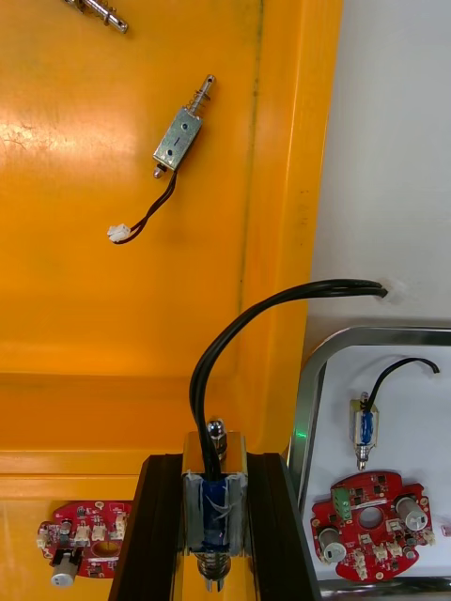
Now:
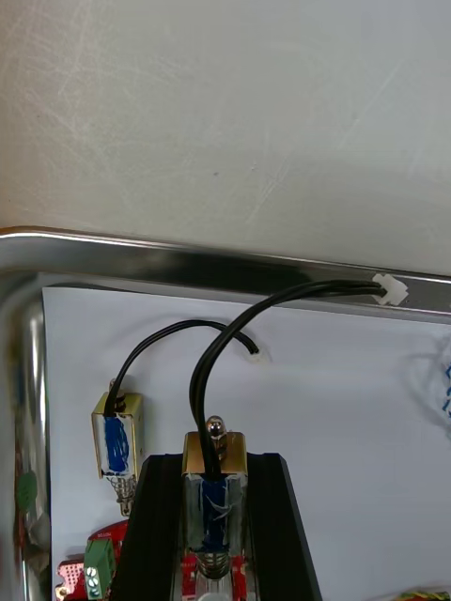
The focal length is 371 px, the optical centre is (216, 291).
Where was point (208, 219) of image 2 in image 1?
[415, 304]
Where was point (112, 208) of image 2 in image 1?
[368, 302]
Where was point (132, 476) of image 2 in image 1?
[373, 445]
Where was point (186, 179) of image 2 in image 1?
[406, 286]
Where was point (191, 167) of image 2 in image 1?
[409, 280]
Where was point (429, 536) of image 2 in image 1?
out of view
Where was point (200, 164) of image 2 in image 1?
[414, 278]
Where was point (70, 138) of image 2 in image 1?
[351, 270]
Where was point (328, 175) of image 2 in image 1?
out of view
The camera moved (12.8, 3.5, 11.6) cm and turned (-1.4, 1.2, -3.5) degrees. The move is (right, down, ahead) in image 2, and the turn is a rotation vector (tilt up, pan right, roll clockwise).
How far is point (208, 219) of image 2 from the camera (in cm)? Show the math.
In image 1: (415, 304)
Lens distortion: small
Without the rotation = (415, 304) rotated by (1.4, -1.2, 3.5) degrees = (404, 307)
Parallax in x = 404 - 208 = 196 px
Pixels from centre = 404 - 216 = 188 px
Depth = (focal length * move right - pixels from centre * move ahead) / parallax = (371 * 12.8 - 188 * 11.6) / 196 = (4748.8 - 2180.8) / 196 = 2568 / 196 = 13.1 cm
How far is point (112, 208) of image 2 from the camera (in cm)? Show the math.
In image 1: (368, 302)
Lens distortion: small
Without the rotation = (368, 302) rotated by (1.4, -1.2, 3.5) degrees = (358, 302)
Parallax in x = 358 - 112 = 246 px
Pixels from centre = 358 - 216 = 142 px
Depth = (focal length * move right - pixels from centre * move ahead) / parallax = (371 * 12.8 - 142 * 11.6) / 246 = (4748.8 - 1647.2) / 246 = 3101.6 / 246 = 12.6 cm
